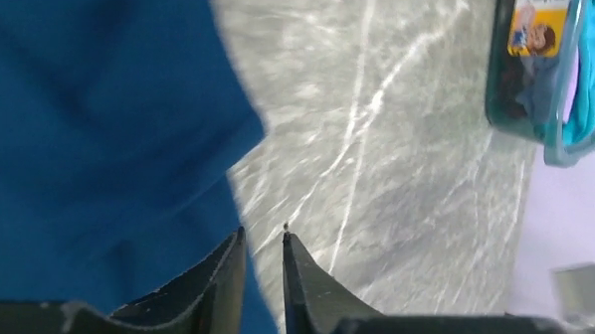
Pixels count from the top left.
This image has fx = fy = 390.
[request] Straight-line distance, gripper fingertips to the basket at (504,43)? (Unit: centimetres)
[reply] 38.5
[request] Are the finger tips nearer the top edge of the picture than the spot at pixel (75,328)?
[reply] yes
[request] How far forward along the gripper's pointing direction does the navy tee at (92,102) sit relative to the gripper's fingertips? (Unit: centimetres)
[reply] 6.9
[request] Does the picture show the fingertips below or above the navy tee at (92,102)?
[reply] below
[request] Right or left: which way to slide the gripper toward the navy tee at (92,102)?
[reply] left
